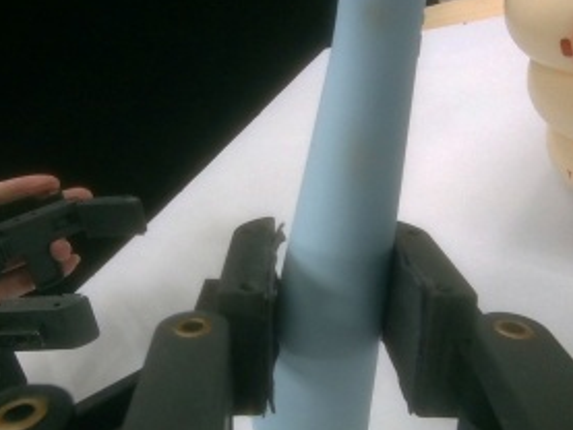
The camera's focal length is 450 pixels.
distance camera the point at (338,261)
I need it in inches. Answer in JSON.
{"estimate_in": 3}
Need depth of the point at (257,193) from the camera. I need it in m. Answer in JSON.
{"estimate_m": 0.37}
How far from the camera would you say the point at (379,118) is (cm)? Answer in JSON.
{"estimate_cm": 8}
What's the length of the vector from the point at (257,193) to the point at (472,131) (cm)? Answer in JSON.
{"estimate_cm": 17}
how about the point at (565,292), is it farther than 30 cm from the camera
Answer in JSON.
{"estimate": false}
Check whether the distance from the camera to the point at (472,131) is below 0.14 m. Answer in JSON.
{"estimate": false}
